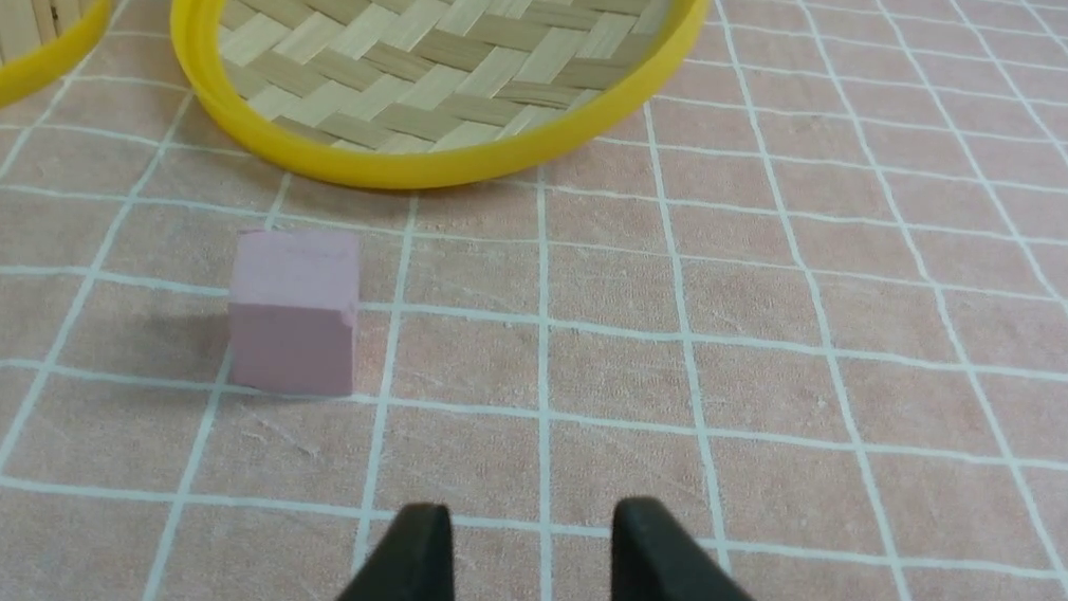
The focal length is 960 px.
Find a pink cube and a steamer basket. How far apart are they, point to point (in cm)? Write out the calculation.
Pink cube: pixel (295, 271), depth ≈ 26.6 cm
Steamer basket: pixel (412, 56), depth ≈ 40.2 cm
Difference across the image ≈ 10.0 cm
Depth difference = 40.2 - 26.6 = 13.6 cm
Total distance = √(difference across the image² + depth difference²) = √(10.0² + 13.6²) = 16.9 cm
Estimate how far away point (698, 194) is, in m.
0.377
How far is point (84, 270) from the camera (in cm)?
30.8
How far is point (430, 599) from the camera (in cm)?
9.4
